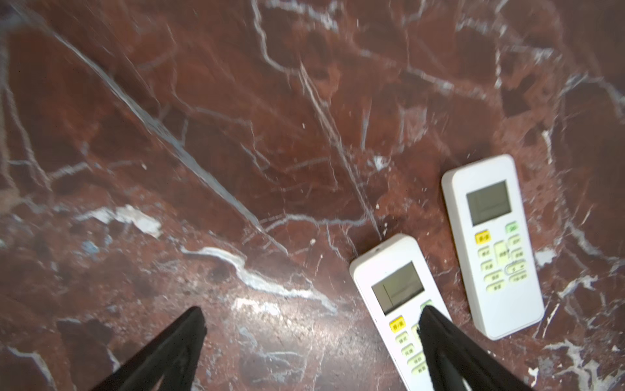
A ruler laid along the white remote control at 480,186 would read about 0.134 metres.
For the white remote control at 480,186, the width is 0.057 metres.
